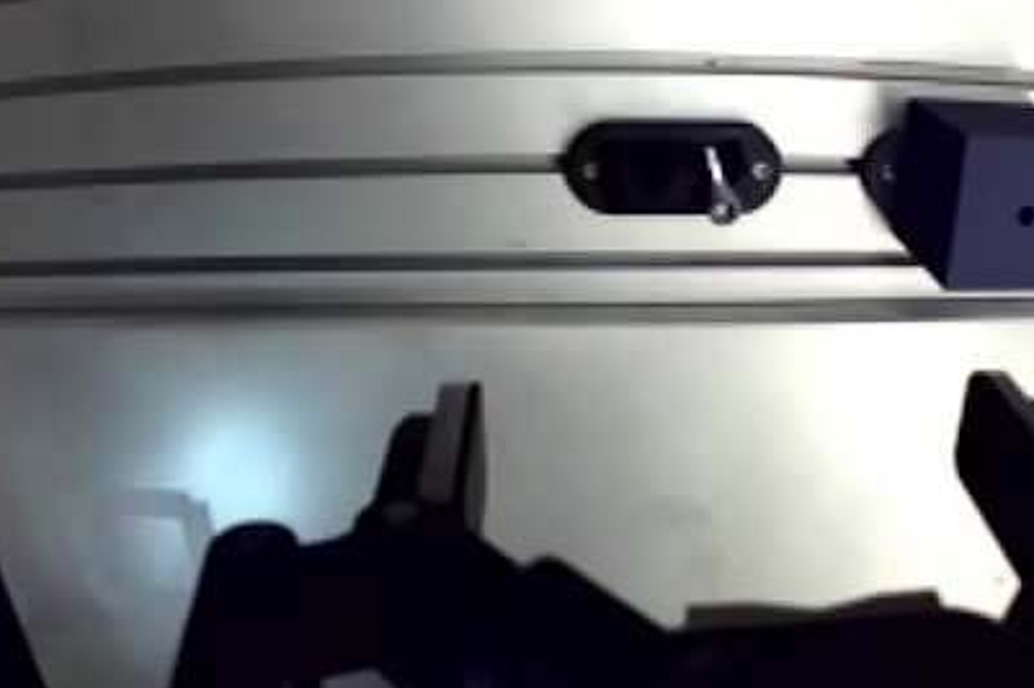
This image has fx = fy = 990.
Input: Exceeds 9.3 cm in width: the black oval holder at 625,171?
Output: nope
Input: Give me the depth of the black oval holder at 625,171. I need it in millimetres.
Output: 457
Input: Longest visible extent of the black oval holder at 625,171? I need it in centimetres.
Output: 10.7
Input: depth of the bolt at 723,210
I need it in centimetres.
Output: 43.5
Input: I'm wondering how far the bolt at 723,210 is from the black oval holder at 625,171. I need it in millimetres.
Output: 51
